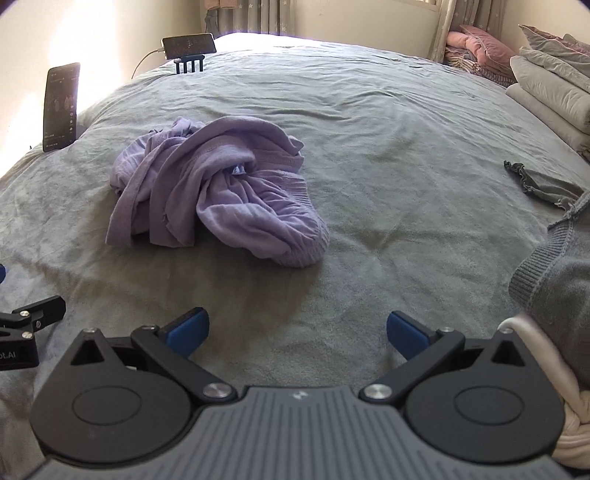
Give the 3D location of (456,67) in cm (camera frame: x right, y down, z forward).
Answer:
(126.0, -140.9, 156.7)

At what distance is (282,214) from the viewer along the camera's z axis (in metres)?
0.188

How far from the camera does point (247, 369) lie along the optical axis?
13.4 cm

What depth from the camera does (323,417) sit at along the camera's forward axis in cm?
4.7

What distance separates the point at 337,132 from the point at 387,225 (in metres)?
0.174

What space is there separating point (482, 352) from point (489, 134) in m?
0.536

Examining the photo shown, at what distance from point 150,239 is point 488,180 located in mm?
378

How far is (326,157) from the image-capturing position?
28.7 cm

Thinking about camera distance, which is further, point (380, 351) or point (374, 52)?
point (374, 52)

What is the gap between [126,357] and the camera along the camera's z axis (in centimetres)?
7.4

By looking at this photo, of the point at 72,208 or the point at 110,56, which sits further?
the point at 110,56

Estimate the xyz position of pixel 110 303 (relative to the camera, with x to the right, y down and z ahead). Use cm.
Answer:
(-13.1, 4.1, 15.6)

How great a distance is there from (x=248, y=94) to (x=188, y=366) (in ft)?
1.552

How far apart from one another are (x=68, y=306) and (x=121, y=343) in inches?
5.29

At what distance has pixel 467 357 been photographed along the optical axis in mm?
71

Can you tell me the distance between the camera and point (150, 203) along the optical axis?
0.182 meters

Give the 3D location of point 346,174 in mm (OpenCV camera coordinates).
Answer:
(49, -70, 265)

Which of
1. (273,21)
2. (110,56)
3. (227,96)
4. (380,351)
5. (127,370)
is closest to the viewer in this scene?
(127,370)

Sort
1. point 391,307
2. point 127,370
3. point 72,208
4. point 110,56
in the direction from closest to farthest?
point 127,370
point 391,307
point 72,208
point 110,56

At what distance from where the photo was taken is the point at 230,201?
17.7 centimetres

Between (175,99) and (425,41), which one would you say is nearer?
(175,99)

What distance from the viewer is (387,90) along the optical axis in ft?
1.674

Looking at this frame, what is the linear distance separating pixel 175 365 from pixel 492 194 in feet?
1.122
